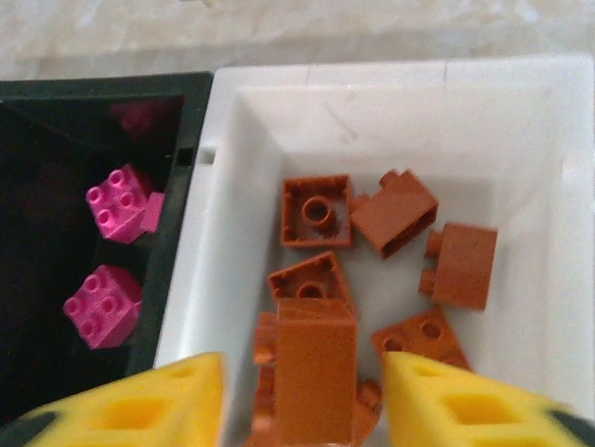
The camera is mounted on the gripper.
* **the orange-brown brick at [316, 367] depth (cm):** 8.5
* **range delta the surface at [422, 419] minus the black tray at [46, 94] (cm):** -9.9
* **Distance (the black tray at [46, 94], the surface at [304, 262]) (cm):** 13.4
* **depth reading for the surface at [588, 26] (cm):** 18.5
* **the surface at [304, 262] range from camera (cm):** 16.8
